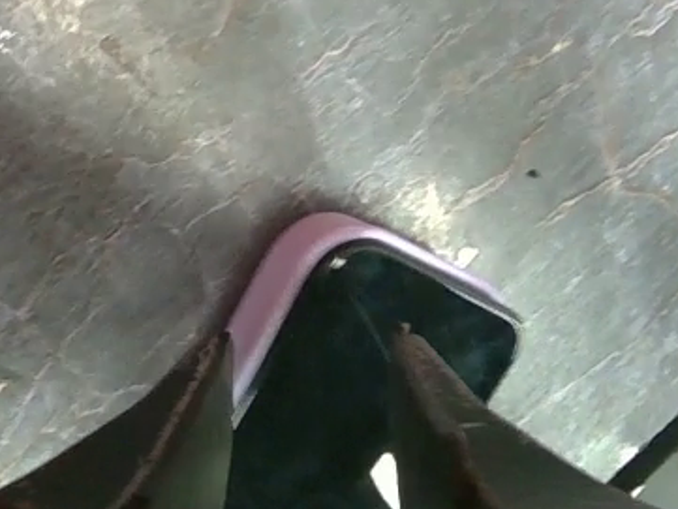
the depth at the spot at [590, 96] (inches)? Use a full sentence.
Measured from the camera, the spot at [590, 96] is 8.1 inches away.
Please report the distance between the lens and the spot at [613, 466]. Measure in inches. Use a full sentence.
The picture puts the spot at [613, 466] at a depth of 12.2 inches.
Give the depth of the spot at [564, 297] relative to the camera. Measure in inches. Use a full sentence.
Relative to the camera, the spot at [564, 297] sits at a depth of 9.4 inches.
